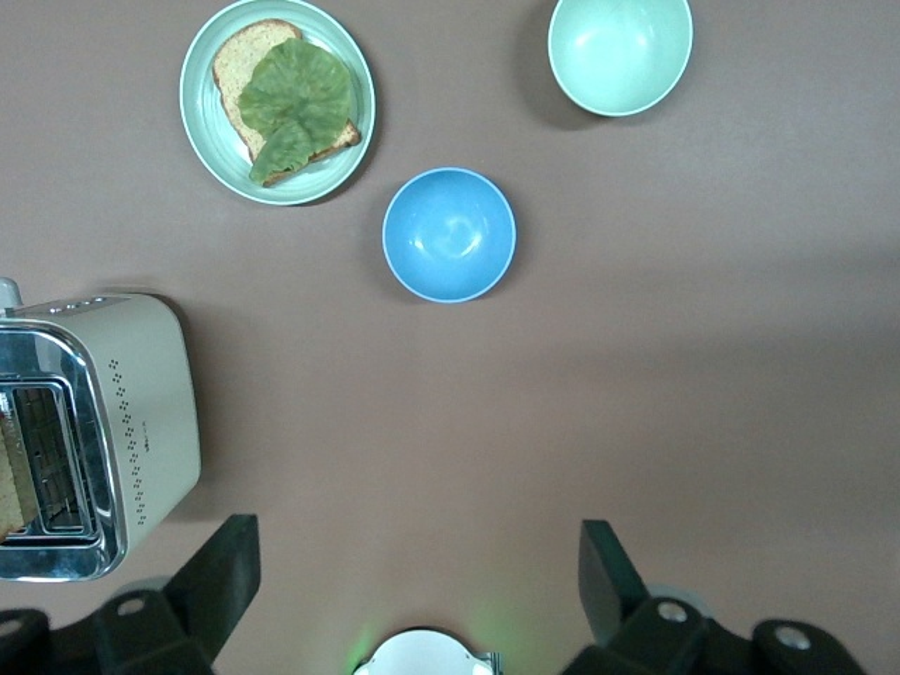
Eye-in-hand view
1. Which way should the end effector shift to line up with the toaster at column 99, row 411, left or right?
left
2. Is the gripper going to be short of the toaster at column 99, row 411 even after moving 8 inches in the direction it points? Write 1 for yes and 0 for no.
1
